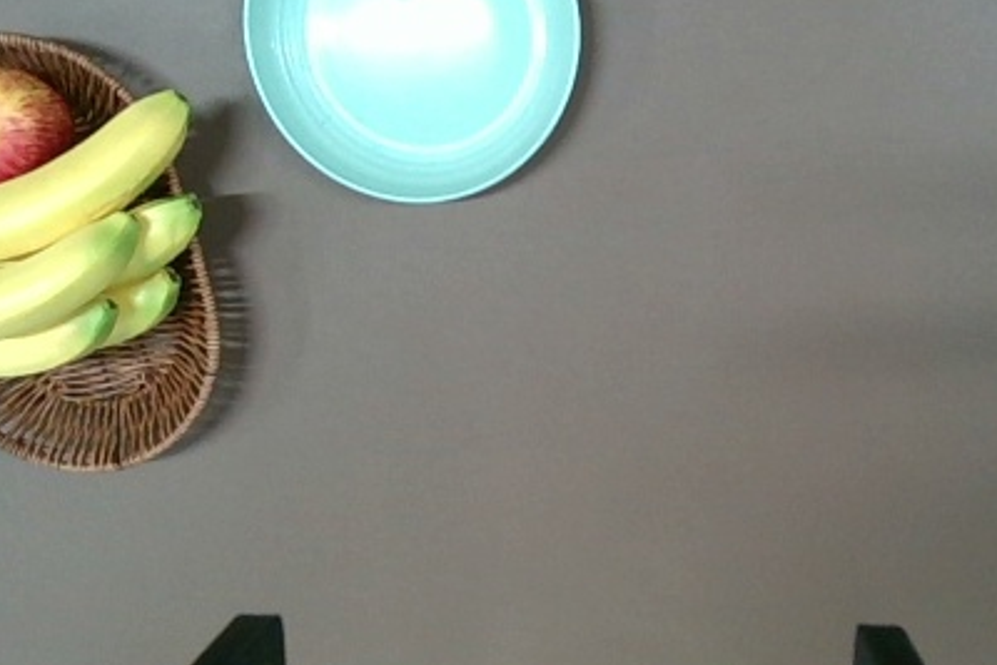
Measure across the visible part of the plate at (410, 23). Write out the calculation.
Real size ~ 19.6 cm
Opposite edges: (245, 26), (579, 26)
Apparent size = 579 - 245 = 334 px
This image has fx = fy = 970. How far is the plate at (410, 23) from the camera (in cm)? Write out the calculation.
Distance from the camera = focal length * real size / apparent size = 970 * 19.6 / 334 = 56.9 cm
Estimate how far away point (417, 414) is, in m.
0.65
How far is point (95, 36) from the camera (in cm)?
59.3
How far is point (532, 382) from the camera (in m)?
0.64
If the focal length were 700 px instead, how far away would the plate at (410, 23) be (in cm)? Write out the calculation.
Distance from the camera = focal length * real size / apparent size = 700 * 19.6 / 334 = 41.1 cm
